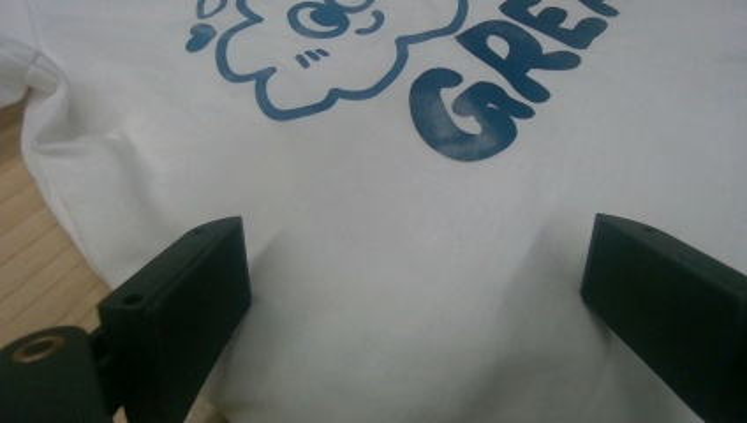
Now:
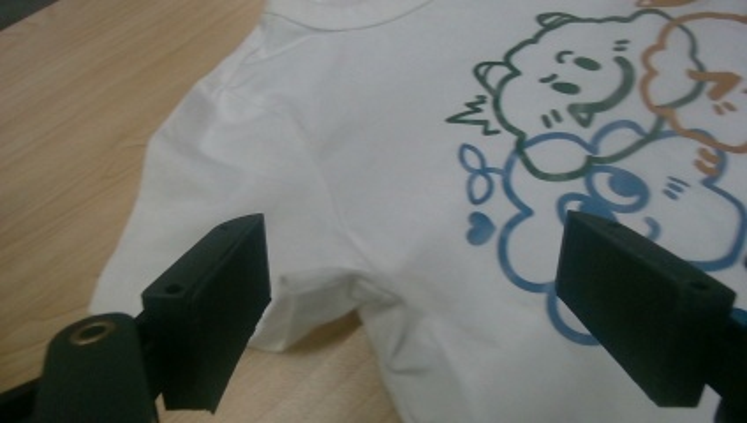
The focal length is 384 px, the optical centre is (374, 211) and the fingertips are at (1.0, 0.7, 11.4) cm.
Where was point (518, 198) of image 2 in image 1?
[249, 9]
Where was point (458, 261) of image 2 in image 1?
[170, 66]
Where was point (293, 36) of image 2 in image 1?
out of view
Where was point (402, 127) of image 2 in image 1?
out of view
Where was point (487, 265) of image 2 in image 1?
[201, 66]
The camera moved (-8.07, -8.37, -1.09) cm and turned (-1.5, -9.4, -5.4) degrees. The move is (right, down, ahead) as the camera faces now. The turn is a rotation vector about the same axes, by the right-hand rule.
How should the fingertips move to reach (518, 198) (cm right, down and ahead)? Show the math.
Match in image 1: (249, 9)
Lens distortion: small
Corrected for the turn = (249, 9) rotated by (1.5, 9.4, 5.4) degrees = (334, -4)
Disparity in y = -4 - 198 = -202 px
Pixels from centre = -4 - 211 = -215 px
Depth = (focal length × move down - pixels from centre × move ahead) / disparity = (384 × (-8.37) - (-215) × (-1.09)) / (-202) = (-3214.08 - 234.35) / (-202) = -3448.43 / (-202) = 17.1 cm
Right of the camera = (x - centre x) × depth / focal length = (518 - 374) × 17.1 / 384 = 6.4 cm
Down from the camera = (y - centre y) × depth / focal length = (198 - 211) × 17.1 / 384 = -0.6 cm
Offset = (right, down, depth) - fingertips = (6.4, -0.6, 17.1) - (1.0, 0.7, 11.4) = (5.4, -1.3, 5.7) cm
Between the fingers? no
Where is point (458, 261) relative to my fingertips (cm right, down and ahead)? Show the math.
Match in image 1: (170, 66)
Lens distortion: small
Corrected for the turn = (170, 66) rotated by (1.5, 9.4, 5.4) degrees = (257, 50)
Disparity in y = 50 - 261 = -211 px
Pixels from centre = 50 - 211 = -161 px
Depth = (focal length × move down - pixels from centre × move ahead) / disparity = (384 × (-8.37) - (-161) × (-1.09)) / (-211) = (-3214.08 - 175.49) / (-211) = -3389.57 / (-211) = 16.1 cm
Right of the camera = (x - centre x) × depth / focal length = (458 - 374) × 16.1 / 384 = 3.5 cm
Down from the camera = (y - centre y) × depth / focal length = (261 - 211) × 16.1 / 384 = 2.1 cm
Offset = (right, down, depth) - fingertips = (3.5, 2.1, 16.1) - (1.0, 0.7, 11.4) = (2.5, 1.4, 4.7) cm
Between the fingers? no
